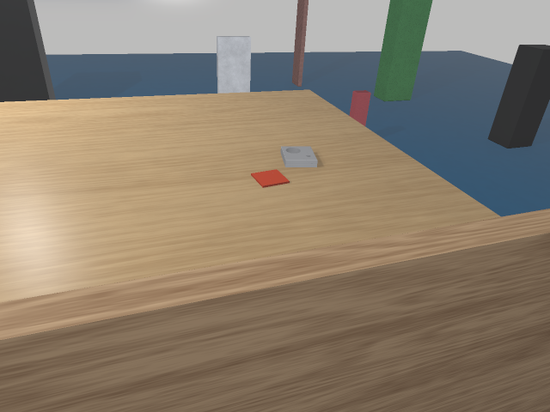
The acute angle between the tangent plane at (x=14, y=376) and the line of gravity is 0 deg.
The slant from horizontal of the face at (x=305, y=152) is 1 deg.
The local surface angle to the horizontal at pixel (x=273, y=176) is 0 deg.
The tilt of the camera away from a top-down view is 60 deg.
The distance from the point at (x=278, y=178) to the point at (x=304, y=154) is 10 cm.
